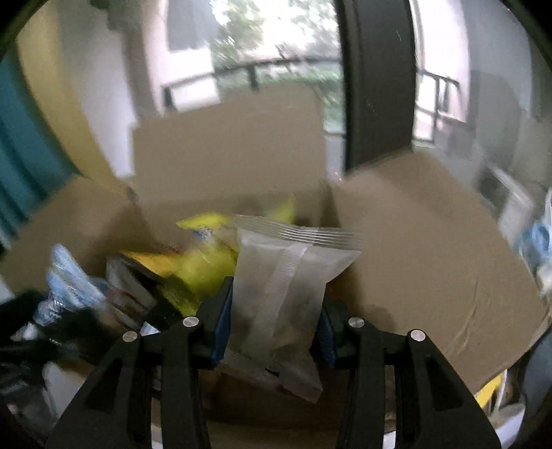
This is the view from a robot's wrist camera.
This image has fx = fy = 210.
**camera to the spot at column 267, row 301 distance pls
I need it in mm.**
97 millimetres

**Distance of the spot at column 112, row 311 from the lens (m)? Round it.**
0.16 metres

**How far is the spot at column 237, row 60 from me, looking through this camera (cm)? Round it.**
117 centimetres

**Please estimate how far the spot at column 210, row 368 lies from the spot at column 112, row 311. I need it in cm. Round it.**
18 centimetres

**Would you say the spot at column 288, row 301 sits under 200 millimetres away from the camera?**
Yes

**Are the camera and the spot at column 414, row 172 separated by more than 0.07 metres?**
Yes

